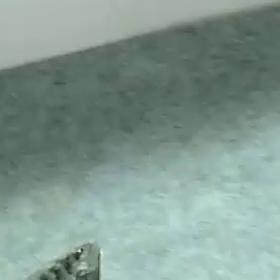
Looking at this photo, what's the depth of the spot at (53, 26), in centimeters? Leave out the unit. 29.9
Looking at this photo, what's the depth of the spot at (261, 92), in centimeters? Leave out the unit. 32.1
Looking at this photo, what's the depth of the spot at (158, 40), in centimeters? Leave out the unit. 34.8
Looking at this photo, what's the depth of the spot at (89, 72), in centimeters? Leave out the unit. 33.5
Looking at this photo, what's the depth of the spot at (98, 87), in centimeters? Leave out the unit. 32.8
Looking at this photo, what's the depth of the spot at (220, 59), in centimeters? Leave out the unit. 33.7
